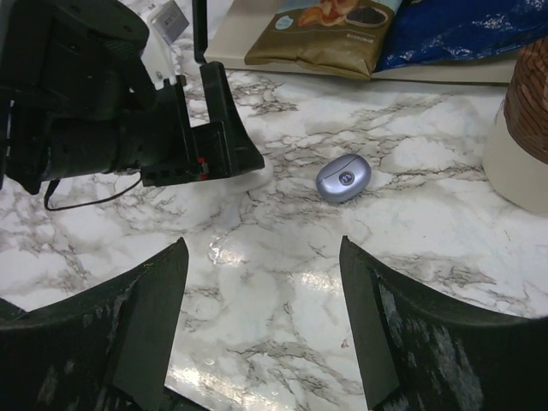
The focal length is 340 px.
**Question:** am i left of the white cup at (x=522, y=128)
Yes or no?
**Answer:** Yes.

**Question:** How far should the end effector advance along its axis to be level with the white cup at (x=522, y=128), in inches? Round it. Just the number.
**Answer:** 5

